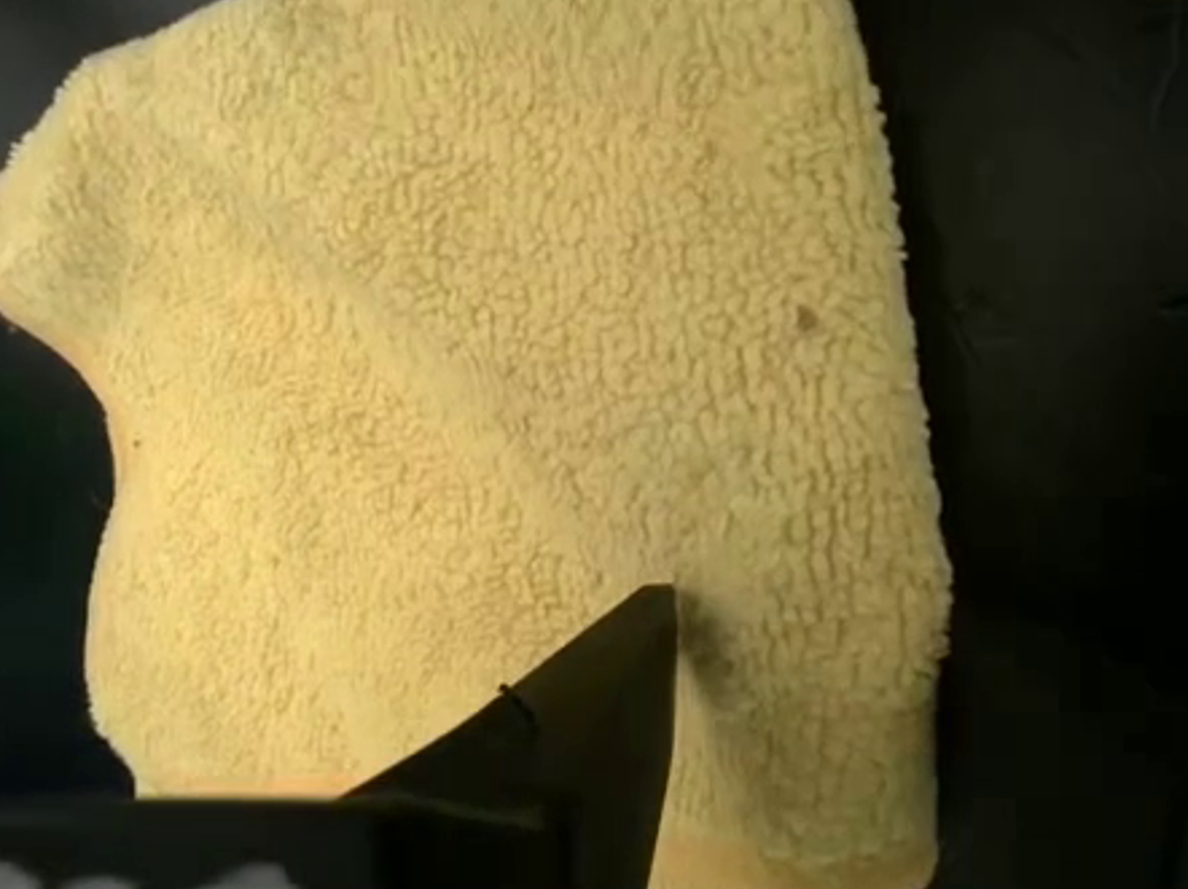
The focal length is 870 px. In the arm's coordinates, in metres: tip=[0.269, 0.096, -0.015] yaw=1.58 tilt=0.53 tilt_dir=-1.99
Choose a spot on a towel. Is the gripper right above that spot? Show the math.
Towel: at (474, 358)
Going straight down, the gripper lands at: (800, 613)
Offset right in the image ~ -0.042 m
Offset up in the image ~ 0.031 m
Image right, in the arm's axes = (cos(yaw), sin(yaw)) = (cos(1.58), sin(1.58)) = (-0.009, 1.000)
Image up, in the arm's axes = (-sin(yaw), cos(yaw)) = (-1.000, -0.009)
Move = offset right * image right + offset up * image up = -0.042 * (-0.009, 1.000) + 0.031 * (-1.000, -0.009) = (-0.031, -0.042) m
Goal = tip + move = (0.269, 0.096) + (-0.031, -0.042) = (0.238, 0.054) m
Distance to move = sqrt((-0.031)**2 + (-0.042)**2) = 0.052 m
Lined up (within 0.02 m)? 0.052 >= 0.02, so no
